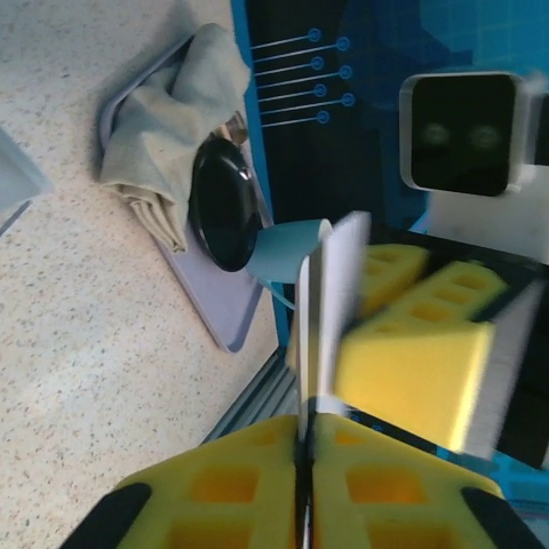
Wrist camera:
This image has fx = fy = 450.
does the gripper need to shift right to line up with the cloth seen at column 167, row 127 No
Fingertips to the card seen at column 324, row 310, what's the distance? 27 mm
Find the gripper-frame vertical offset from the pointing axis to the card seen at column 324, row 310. Up by 24 mm
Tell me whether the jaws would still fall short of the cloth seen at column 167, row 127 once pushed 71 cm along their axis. No
